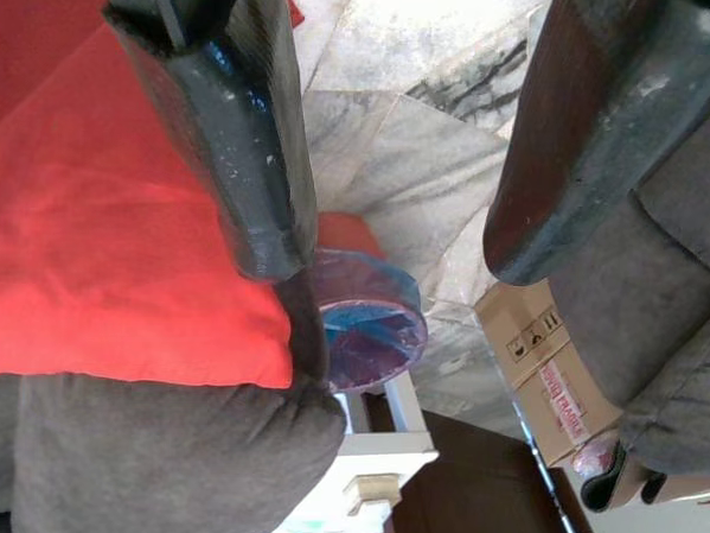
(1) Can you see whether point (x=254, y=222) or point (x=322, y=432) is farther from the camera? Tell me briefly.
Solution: Looks like point (x=322, y=432).
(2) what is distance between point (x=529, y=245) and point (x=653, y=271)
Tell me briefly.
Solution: Around 68.6 centimetres.
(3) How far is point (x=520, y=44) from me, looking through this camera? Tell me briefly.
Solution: 72.4 centimetres, roughly.
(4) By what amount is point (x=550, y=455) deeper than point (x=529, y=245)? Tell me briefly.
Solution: Around 86.5 centimetres, I think.
